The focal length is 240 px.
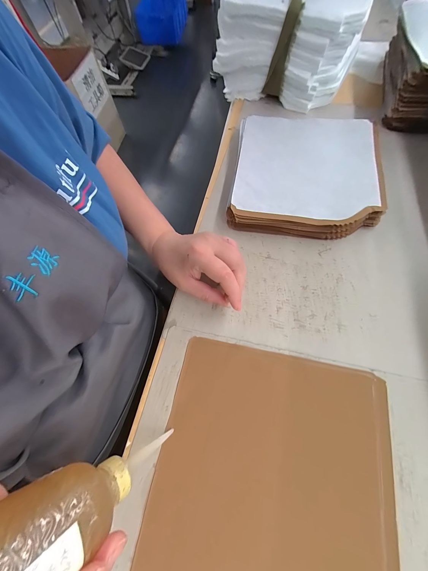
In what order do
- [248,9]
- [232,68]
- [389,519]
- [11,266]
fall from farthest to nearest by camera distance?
[232,68]
[248,9]
[389,519]
[11,266]

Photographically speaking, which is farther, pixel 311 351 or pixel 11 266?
pixel 311 351

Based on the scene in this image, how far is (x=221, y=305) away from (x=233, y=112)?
0.482 m

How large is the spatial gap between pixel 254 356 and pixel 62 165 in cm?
26.0

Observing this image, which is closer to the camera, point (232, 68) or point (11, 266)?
point (11, 266)

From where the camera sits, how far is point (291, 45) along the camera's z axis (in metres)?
0.406

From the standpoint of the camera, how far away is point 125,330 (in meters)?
0.246

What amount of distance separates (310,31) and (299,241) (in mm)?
358

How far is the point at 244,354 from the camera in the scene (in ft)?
0.909

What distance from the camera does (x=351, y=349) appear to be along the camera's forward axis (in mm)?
277

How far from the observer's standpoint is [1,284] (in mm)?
145

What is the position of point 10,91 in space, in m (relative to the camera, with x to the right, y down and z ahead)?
(-0.133, -0.127, 0.155)

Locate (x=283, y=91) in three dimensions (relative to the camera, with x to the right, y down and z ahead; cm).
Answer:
(13.8, -38.7, 47.0)

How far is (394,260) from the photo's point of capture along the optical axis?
1.058 ft

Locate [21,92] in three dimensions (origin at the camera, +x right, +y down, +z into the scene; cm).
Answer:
(-13.0, -13.1, 16.0)

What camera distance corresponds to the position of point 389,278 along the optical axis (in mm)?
313

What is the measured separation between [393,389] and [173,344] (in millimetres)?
250

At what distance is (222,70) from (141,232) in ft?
1.307

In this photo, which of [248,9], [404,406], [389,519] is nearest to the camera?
[389,519]

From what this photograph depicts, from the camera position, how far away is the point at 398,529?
20.9cm

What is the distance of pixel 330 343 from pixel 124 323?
0.776 ft

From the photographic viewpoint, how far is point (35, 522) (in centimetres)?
13.1

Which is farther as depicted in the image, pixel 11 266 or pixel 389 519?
pixel 389 519
